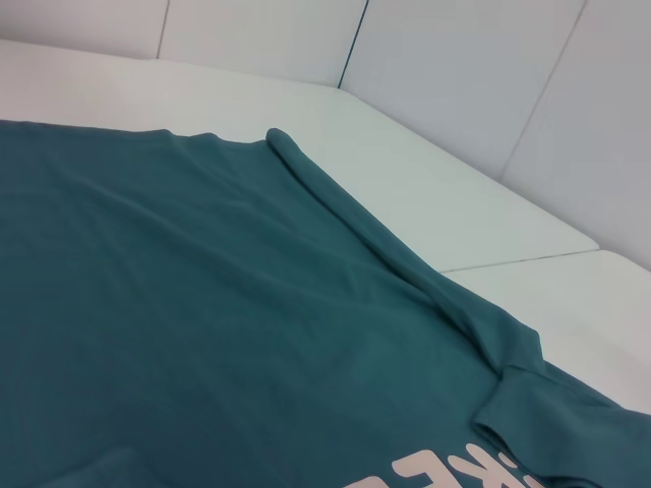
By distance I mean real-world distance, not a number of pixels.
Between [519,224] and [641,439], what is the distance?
0.405 meters

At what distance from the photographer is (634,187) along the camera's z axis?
0.822 metres

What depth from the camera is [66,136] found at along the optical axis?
22.76 inches

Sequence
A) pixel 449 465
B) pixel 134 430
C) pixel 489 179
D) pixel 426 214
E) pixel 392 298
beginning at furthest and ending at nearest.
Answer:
pixel 489 179 > pixel 426 214 > pixel 392 298 > pixel 449 465 > pixel 134 430

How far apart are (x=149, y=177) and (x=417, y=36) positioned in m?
0.653

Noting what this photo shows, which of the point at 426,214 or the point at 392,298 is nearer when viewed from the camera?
the point at 392,298

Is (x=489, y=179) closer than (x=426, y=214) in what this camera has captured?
No

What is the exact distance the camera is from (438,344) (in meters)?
0.467

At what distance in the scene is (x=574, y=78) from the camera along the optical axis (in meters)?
0.871

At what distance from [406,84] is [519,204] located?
1.051 feet

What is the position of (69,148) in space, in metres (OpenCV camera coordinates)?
(-0.223, -0.089, 0.559)

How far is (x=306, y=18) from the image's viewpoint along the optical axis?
3.439ft

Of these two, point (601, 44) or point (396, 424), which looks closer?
point (396, 424)

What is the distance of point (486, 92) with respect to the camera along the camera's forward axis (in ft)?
3.175

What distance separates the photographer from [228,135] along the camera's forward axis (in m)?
0.737

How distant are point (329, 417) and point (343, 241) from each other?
24.3 cm

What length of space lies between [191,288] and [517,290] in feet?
1.113

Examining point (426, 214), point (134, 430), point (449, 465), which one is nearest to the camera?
point (134, 430)

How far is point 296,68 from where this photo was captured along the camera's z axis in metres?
1.093

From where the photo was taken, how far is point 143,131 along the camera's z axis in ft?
2.170

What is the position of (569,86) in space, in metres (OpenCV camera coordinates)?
(0.350, -0.226, 0.877)

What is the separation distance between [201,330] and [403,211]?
36.9 cm

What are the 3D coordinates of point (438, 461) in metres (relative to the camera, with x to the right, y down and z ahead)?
(0.068, 0.120, 0.352)
